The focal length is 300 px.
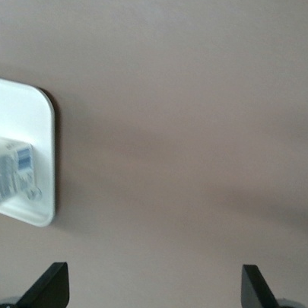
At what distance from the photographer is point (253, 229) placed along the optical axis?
1.164ft

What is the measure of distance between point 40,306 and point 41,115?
13.36 inches

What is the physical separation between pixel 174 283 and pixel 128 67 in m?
0.309

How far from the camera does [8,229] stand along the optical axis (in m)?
0.525

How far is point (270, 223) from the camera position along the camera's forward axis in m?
0.344

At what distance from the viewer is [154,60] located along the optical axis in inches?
13.28

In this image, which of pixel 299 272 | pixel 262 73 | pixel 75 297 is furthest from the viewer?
pixel 75 297

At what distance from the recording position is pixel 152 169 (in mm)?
383

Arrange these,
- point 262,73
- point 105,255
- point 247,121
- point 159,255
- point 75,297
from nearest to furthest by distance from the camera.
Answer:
point 262,73 < point 247,121 < point 159,255 < point 105,255 < point 75,297

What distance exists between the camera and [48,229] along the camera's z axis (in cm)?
48.8

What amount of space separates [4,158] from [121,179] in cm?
15.7

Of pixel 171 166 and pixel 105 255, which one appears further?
pixel 105 255

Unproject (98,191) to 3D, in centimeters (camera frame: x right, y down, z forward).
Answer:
(-7.8, 5.5, 42.7)

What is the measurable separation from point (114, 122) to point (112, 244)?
191 millimetres

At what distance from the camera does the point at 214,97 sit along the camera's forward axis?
32.4cm

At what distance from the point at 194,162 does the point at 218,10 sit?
16.8cm

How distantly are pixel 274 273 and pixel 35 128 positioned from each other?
1.251ft

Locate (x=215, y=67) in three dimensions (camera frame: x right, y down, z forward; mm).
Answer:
(66, -93, 314)

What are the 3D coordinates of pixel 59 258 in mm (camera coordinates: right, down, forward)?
(-159, 176, 502)

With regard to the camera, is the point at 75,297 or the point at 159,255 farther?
the point at 75,297

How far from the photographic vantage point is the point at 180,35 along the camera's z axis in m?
0.318

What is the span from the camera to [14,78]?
1.376 ft

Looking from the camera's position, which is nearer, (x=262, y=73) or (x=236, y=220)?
(x=262, y=73)
